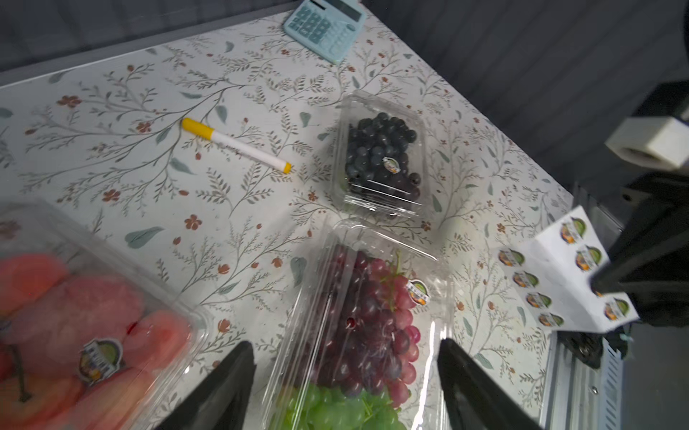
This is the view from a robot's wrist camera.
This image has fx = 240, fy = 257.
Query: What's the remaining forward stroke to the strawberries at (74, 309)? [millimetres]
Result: 58 millimetres
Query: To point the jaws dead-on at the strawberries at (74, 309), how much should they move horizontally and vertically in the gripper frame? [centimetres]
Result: left 18.5 centimetres; down 4.2 centimetres
